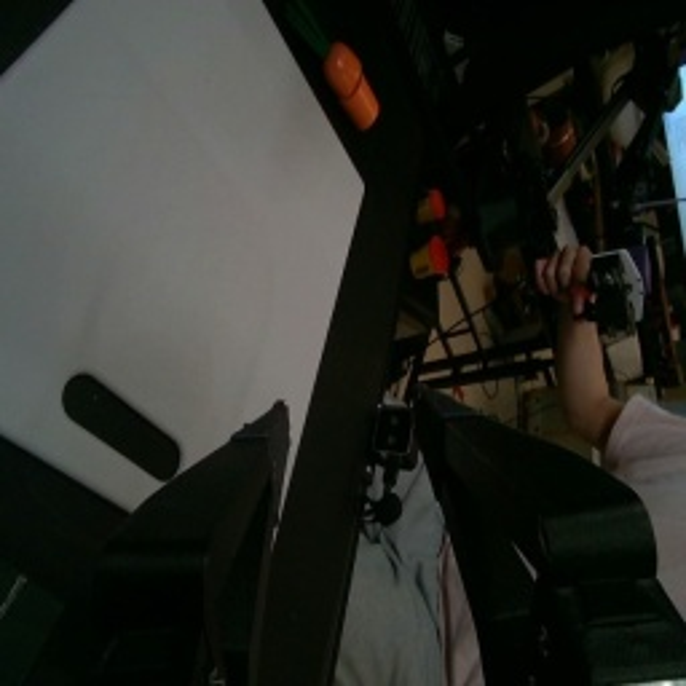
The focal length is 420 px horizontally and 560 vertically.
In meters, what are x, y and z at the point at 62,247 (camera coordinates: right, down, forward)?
(-0.176, -0.046, 0.260)

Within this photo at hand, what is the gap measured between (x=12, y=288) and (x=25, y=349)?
2.7cm

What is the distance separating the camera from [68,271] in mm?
260

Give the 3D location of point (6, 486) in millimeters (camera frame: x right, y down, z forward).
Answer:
(-185, 58, 228)

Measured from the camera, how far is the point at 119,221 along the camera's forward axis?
288mm

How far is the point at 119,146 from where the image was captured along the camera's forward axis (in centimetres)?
29.4

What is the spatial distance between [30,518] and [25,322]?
8.4 centimetres

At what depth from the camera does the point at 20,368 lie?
0.777ft

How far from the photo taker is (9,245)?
23.9 centimetres

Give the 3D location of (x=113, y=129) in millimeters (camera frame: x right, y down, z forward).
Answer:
(-162, -114, 292)

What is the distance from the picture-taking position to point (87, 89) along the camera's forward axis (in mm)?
280

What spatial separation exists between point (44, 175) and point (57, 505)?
0.493 ft

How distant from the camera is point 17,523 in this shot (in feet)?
0.755

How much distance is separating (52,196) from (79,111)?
0.166ft

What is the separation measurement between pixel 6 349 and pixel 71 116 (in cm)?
12.1

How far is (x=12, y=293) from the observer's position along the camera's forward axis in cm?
23.7

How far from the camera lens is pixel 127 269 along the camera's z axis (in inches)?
11.38

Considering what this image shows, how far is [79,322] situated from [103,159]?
88 mm
